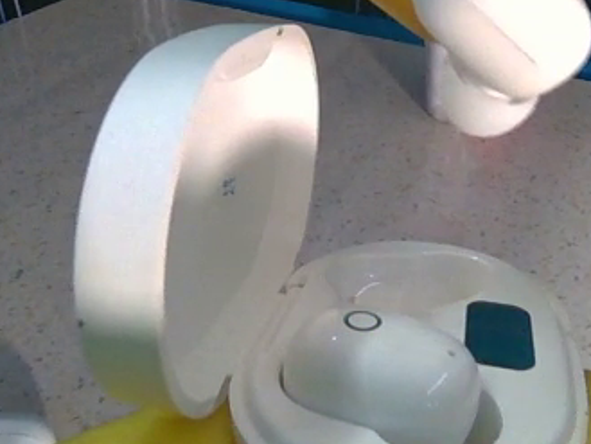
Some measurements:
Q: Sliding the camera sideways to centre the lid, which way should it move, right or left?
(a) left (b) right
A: (a) left
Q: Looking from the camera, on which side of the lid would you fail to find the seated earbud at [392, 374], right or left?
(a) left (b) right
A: (a) left
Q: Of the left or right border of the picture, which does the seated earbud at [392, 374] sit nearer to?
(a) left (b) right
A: (b) right
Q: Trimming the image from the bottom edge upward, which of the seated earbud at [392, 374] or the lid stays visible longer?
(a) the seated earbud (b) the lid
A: (b) the lid
